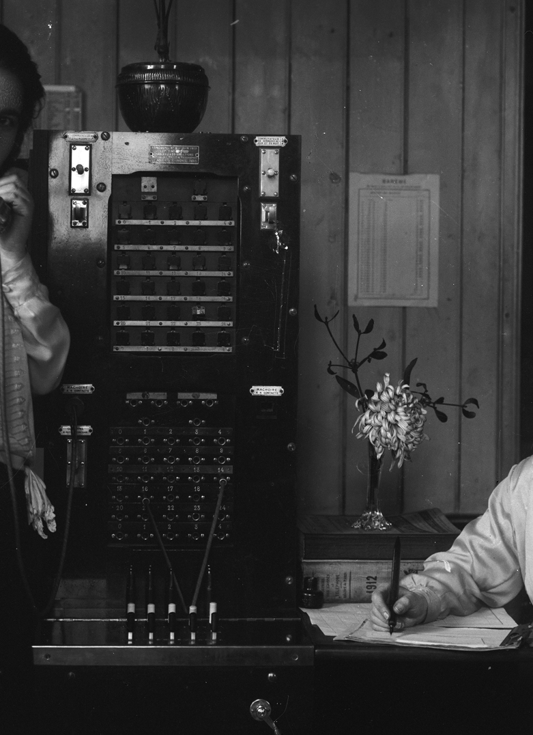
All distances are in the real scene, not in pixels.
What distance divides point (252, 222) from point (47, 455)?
0.66m

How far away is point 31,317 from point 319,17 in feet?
3.73

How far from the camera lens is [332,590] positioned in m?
2.69

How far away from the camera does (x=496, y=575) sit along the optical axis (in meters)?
2.42

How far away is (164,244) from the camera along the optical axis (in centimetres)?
267

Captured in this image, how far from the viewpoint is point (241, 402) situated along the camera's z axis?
2687mm

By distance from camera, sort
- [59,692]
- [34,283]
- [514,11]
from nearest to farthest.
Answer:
[59,692]
[34,283]
[514,11]

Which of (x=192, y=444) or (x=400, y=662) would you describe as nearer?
(x=400, y=662)

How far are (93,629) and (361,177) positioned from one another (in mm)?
1437

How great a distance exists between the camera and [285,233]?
2687mm

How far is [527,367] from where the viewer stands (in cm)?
384

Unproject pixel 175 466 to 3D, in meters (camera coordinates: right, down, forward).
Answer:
(-0.19, 0.21, 2.69)

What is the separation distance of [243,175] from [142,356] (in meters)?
0.44

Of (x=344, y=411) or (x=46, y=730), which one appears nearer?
(x=46, y=730)

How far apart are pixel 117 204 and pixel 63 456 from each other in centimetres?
54

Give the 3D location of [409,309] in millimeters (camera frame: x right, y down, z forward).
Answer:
(360, -148, 3189)

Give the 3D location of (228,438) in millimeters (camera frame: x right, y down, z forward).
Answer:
(-81, 149, 2686)

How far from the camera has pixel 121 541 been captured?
8.63ft

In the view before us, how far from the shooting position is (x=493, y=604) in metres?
2.41

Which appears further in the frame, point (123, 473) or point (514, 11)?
point (514, 11)

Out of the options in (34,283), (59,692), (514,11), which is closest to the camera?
(59,692)

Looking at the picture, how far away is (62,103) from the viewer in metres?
3.01

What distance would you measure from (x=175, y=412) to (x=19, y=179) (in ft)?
1.92
